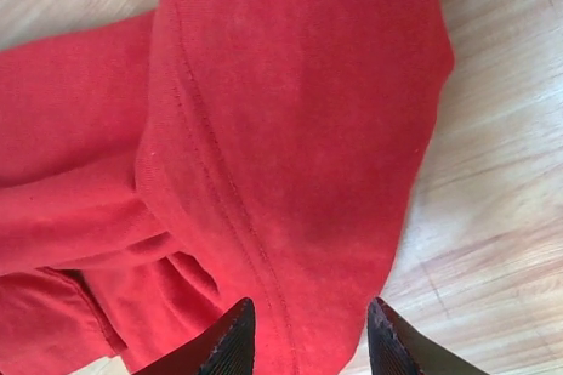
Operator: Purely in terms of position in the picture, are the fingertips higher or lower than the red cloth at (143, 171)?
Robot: Lower.
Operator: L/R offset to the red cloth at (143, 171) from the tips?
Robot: Left 60 millimeters.
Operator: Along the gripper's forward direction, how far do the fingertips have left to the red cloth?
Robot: Approx. 48 millimeters.
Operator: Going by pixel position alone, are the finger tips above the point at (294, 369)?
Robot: Yes.
